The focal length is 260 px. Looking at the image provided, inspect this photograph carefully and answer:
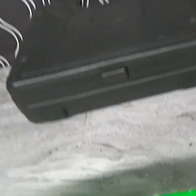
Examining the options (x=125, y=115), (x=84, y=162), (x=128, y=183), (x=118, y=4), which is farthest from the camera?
(x=118, y=4)

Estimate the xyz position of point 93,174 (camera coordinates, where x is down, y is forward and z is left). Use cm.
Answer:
(7.1, 26.8, 0.2)

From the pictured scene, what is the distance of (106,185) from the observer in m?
0.254

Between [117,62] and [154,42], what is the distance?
4.5 cm

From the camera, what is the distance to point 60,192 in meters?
0.266

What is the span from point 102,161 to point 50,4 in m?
0.266

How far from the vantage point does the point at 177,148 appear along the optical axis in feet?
0.835

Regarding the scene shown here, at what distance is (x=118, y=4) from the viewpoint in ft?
1.263

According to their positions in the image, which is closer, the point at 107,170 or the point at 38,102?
the point at 107,170

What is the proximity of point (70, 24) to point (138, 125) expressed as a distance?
0.539ft

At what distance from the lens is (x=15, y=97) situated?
0.321 metres

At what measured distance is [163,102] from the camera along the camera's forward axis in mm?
306

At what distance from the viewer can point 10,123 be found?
36.7 centimetres

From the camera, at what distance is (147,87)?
30.3 cm

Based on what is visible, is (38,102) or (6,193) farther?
(38,102)

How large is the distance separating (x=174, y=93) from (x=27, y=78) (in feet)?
0.535

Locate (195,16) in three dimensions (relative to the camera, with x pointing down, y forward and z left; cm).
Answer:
(-9.1, 30.0, -11.7)

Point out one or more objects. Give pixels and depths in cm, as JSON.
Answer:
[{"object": "black case", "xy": [112, 57], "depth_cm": 29.0}]
